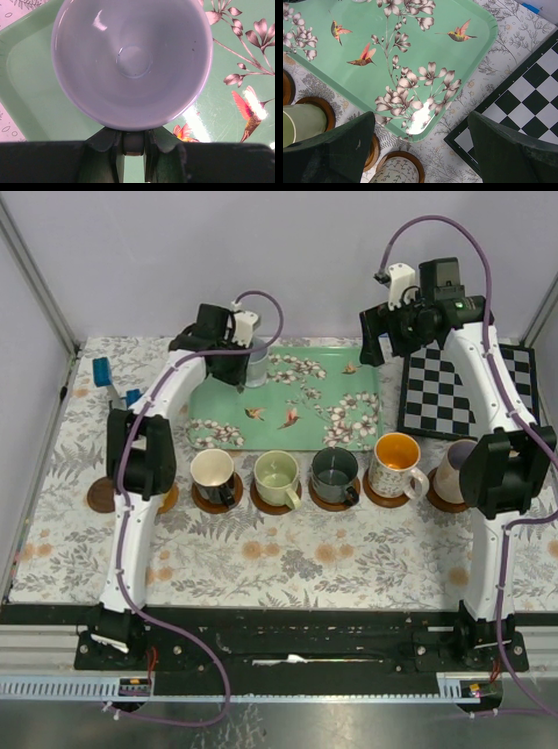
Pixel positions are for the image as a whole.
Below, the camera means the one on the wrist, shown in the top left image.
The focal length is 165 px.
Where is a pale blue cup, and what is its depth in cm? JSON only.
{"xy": [133, 61], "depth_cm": 12.8}
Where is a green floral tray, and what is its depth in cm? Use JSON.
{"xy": [26, 76], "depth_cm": 18.7}
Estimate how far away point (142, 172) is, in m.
0.205
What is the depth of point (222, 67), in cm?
18.8
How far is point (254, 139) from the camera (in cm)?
20.2
